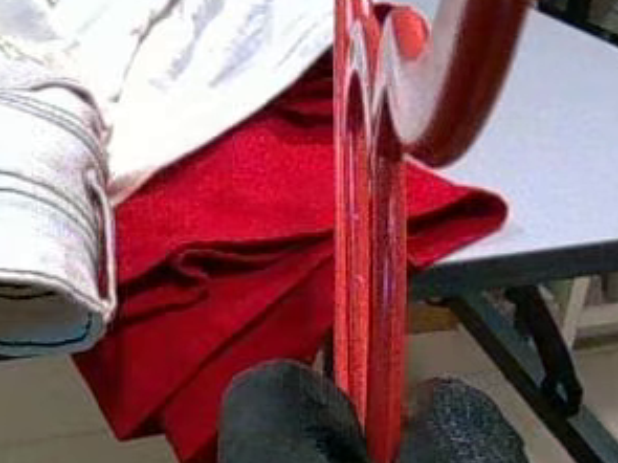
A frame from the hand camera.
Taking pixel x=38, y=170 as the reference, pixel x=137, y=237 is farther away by 5.1 cm.
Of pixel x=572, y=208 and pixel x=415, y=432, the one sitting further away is pixel x=572, y=208.
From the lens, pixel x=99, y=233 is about 27.5 cm away.
